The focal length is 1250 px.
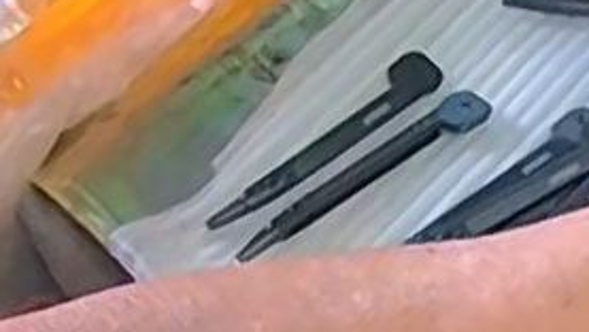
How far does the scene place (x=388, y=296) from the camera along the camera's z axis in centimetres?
27.7

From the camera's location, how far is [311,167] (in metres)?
0.42

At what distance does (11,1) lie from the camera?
1.417 ft

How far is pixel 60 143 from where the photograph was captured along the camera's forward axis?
443 millimetres

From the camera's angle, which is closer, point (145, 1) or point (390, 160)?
point (390, 160)

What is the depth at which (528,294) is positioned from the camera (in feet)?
0.88

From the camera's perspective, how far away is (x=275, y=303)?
0.28 m

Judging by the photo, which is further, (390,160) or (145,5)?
(145,5)

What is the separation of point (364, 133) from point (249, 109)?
41 mm

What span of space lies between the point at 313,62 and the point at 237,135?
0.04 metres

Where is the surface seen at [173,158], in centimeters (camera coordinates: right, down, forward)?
(-4.0, -0.2, 42.3)

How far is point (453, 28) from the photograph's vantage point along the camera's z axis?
1.454 ft

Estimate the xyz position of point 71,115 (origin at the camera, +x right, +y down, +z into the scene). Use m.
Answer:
(-0.078, -0.018, 0.448)

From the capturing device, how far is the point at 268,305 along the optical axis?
0.913 feet

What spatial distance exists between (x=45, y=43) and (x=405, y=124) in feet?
0.42

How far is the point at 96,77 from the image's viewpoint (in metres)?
0.46

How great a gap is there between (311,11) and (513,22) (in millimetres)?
73

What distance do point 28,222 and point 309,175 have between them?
3.79 inches

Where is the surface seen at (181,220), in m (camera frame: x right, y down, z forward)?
(-0.035, 0.017, 0.400)
